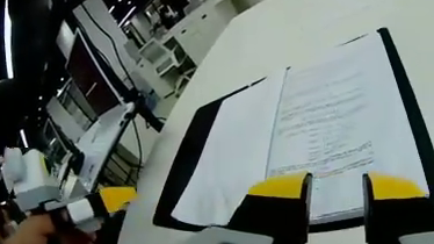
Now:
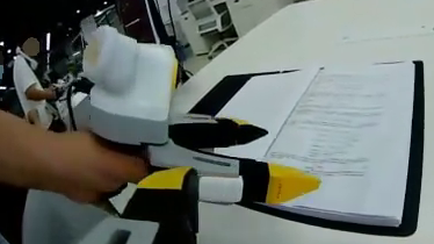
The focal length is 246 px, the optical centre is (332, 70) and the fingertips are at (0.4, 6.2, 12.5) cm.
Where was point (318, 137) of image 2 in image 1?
[311, 138]
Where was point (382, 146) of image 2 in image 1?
[379, 125]
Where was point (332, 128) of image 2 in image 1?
[321, 124]
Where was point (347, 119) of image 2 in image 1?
[333, 110]
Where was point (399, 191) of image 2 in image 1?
[415, 163]
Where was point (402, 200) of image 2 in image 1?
[421, 171]
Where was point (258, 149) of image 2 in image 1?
[256, 172]
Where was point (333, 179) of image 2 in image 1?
[344, 175]
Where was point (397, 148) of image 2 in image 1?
[394, 121]
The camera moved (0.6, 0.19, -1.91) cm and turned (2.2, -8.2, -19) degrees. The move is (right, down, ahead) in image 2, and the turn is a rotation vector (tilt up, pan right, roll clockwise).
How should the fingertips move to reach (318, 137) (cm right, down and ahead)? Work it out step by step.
In image 1: (311, 138)
Lens distortion: small
Without the rotation = (311, 138) rotated by (-2.2, 8.2, 19) degrees = (323, 143)
Disparity in y = 143 - 137 = 6 px, too small to triangulate
Depth by eye: about 31.7 cm
Right of the camera: about -1.8 cm
Down from the camera: about 8.9 cm
Offset = (right, down, depth) - fingertips = (-1.8, 8.9, 31.7) - (0.4, 6.2, 12.5) = (-2.2, 2.7, 19.2) cm
Would closing now pinch that exact spot? no
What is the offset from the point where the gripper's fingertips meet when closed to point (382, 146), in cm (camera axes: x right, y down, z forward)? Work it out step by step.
In image 1: (379, 125)
Lens distortion: too large to triangulate
Depth by eye: about 27.3 cm
Right of the camera: about 5.9 cm
Down from the camera: about 8.9 cm
Offset = (right, down, depth) - fingertips = (5.9, 8.9, 27.3) - (0.4, 6.2, 12.5) = (5.5, 2.7, 14.8) cm
Would closing now pinch that exact spot? no
